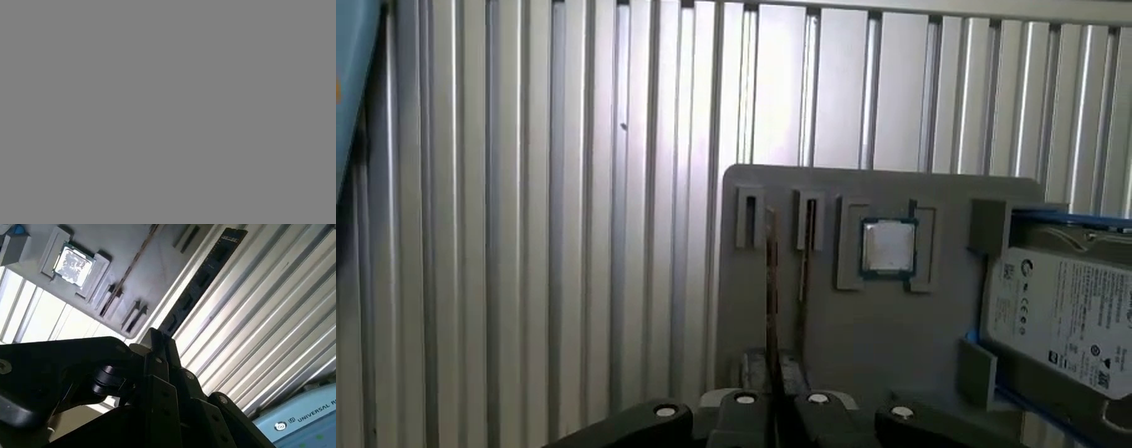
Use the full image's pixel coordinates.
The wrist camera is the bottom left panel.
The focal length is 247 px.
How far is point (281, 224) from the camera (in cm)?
26.1
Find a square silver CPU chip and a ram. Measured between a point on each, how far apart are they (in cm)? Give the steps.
Square silver CPU chip: pixel (74, 264), depth ~ 26.5 cm
Ram: pixel (200, 278), depth ~ 14.5 cm
Gap across the image ~ 12.3 cm
Depth gap = 26.5 - 14.5 = 12.0 cm
Straight-line distance = sqrt(gap across the image**2 + depth gap**2) = sqrt(12.3**2 + 12.0**2) = 17.2 cm
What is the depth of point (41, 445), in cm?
6.7
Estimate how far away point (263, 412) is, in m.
0.373
